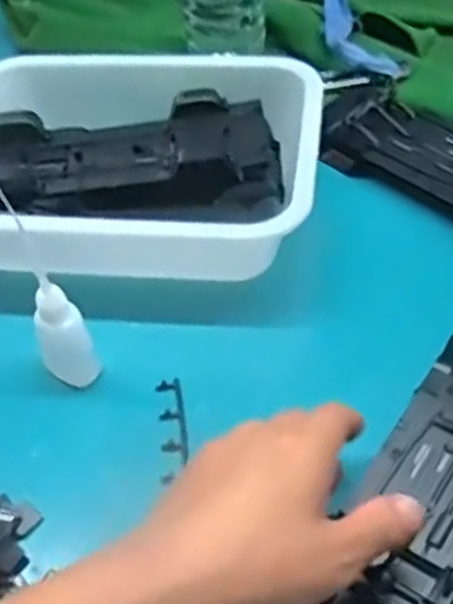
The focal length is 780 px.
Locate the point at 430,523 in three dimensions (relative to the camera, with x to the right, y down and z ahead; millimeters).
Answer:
(93, 101, 354)

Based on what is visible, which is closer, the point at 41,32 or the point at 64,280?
the point at 64,280

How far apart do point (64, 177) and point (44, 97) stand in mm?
74

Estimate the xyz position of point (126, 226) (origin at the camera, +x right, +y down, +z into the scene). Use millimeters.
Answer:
(-59, -44, 460)

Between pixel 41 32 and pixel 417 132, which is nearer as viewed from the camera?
pixel 417 132

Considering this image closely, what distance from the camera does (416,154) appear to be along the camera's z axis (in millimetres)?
531

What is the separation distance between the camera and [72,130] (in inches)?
21.83

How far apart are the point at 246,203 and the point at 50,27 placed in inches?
10.94

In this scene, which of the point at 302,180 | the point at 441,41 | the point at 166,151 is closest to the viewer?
the point at 302,180

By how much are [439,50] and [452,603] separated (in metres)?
0.449

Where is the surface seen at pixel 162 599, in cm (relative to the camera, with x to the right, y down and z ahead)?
(-2.1, 10.0, 26.0)

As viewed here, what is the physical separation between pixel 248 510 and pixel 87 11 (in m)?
0.525

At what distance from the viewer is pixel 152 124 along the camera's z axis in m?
0.542

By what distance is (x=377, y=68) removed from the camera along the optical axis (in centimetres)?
60.1

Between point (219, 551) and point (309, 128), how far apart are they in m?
0.303

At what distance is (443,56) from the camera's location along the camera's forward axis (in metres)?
0.622

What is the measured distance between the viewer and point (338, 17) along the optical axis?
0.632 m

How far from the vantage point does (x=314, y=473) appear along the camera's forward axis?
304 millimetres

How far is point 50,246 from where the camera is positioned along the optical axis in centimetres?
46.1

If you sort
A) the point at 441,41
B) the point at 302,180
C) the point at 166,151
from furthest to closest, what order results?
the point at 441,41
the point at 166,151
the point at 302,180

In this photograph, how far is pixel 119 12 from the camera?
2.229 ft

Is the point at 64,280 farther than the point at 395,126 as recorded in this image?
No

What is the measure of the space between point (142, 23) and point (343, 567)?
1.735ft
